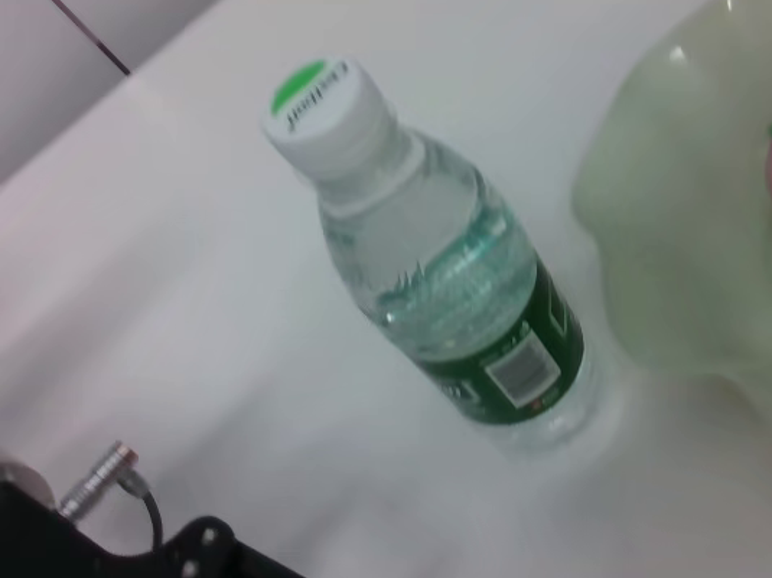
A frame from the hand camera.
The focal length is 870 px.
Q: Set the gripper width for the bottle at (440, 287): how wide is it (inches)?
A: I'd say 2 in.
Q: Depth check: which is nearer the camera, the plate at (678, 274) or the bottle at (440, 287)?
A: Looks like the bottle.
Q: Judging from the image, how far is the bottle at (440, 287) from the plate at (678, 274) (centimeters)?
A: Approximately 11 cm.
